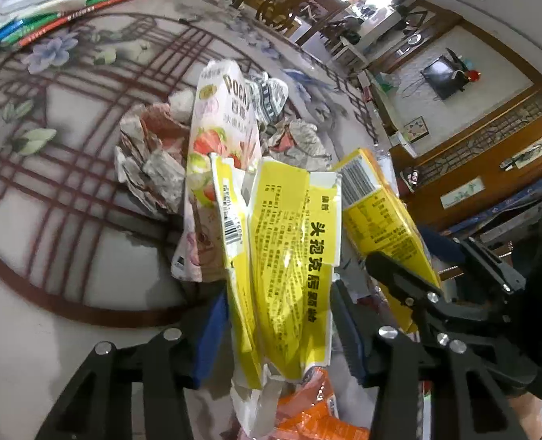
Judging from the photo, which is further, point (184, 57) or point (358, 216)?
point (184, 57)

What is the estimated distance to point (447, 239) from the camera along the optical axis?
0.16 metres

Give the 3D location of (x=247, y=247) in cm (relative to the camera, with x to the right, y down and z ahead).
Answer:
(-1.1, 1.3, 11.3)

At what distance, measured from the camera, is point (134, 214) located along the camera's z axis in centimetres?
15.6

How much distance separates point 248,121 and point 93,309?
169mm

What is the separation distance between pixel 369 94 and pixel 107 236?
3517 millimetres

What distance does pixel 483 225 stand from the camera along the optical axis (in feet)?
6.06

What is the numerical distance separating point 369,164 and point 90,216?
0.18 metres

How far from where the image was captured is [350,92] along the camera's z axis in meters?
0.57

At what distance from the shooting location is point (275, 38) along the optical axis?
467mm

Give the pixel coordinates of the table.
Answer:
(43,197)

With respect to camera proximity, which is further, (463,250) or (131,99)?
(131,99)

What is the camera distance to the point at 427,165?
2.20 m

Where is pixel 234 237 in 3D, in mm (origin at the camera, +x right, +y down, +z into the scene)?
(-16, 7, 105)

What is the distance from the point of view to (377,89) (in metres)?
2.80

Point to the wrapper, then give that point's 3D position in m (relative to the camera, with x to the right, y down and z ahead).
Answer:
(287,269), at (0.008, 0.023, 0.114)

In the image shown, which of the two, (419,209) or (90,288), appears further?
(419,209)

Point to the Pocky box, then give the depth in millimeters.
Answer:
[219, 133], 144 millimeters

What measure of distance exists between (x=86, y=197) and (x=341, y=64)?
15.695ft

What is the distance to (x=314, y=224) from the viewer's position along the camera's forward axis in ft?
0.42
